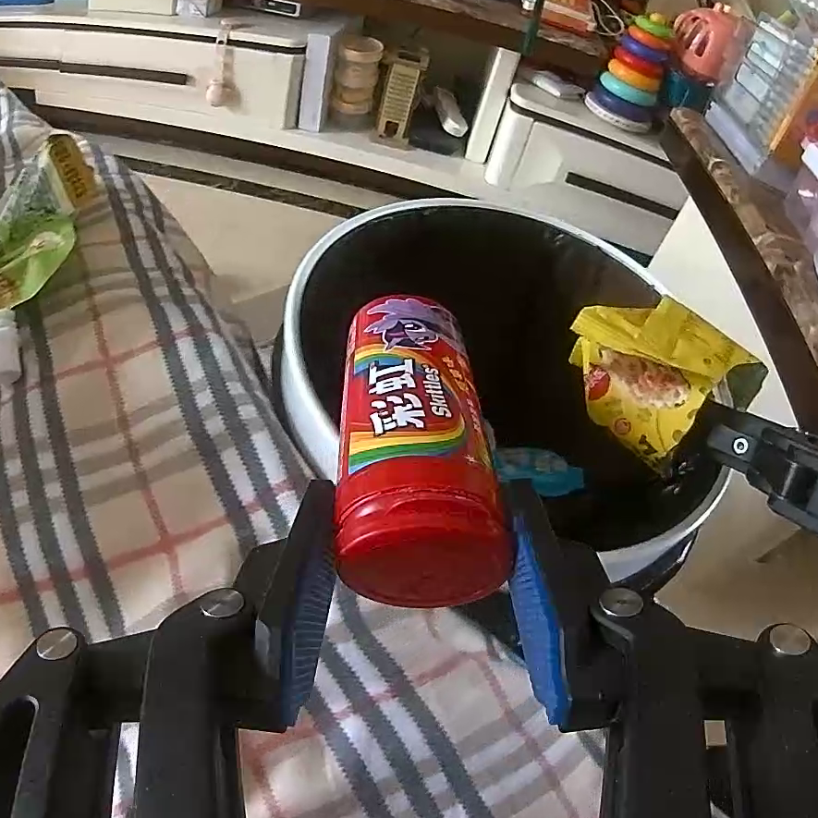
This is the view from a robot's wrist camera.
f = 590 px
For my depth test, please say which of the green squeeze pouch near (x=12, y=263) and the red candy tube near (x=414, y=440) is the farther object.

The green squeeze pouch.

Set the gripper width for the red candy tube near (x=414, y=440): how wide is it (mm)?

31 millimeters.

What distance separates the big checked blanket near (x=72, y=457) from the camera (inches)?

6.7 inches.

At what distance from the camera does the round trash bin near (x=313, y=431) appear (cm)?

18.4 centimeters.

